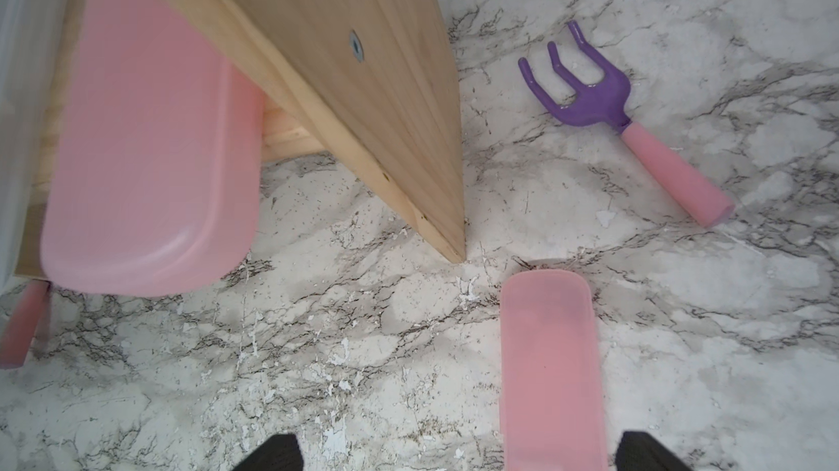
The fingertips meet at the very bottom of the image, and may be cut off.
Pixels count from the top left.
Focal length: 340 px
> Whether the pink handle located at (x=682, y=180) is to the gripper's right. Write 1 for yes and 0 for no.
1
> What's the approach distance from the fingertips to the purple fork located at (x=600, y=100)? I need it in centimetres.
around 28.3 centimetres
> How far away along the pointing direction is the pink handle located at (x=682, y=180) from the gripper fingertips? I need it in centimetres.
around 21.2 centimetres
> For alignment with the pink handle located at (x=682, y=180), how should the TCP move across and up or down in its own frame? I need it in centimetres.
right: 18.5 centimetres; up: 2.0 centimetres
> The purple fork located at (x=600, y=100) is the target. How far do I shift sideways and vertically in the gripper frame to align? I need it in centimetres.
right: 13.7 centimetres; up: 7.2 centimetres
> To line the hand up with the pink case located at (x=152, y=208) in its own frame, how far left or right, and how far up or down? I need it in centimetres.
left: 9.2 centimetres; up: 5.5 centimetres
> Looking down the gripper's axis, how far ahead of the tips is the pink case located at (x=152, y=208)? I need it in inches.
around 1.5 inches
